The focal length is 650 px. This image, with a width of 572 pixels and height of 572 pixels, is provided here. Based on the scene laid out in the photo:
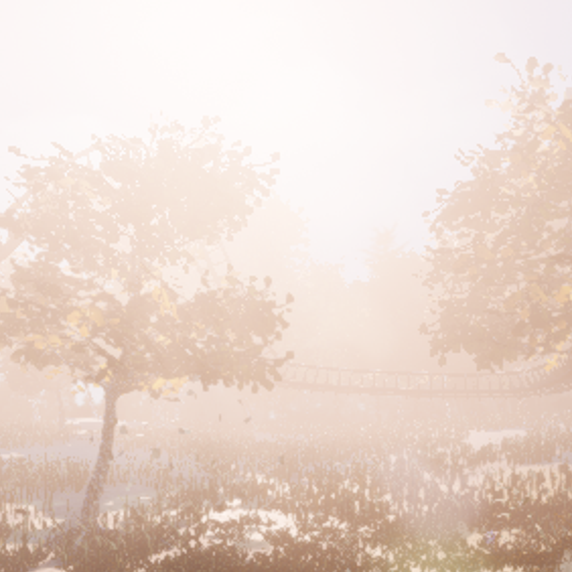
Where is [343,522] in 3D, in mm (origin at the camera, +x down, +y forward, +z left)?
(9772, 25368, -2373)

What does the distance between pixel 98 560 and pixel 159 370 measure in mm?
6912

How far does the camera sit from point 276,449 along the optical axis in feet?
148

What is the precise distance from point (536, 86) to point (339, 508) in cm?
2386

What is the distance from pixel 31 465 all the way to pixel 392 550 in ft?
78.6

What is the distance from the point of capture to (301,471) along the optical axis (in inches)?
1389

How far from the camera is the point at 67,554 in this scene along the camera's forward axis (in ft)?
69.2

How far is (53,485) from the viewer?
111 ft

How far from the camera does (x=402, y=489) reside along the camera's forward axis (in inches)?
1185

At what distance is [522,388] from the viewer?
44600 millimetres

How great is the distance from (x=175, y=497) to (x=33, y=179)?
14.0 metres

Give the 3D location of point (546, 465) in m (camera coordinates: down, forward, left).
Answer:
(10.68, 35.50, -15.48)

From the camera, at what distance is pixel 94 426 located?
79.6 metres

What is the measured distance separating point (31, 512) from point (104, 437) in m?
6.70

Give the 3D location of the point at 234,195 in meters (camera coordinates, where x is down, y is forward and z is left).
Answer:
(-3.30, 27.55, 1.83)

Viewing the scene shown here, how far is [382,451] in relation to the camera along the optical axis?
147ft

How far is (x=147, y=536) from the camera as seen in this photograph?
70.4 feet

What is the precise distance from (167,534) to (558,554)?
544 inches
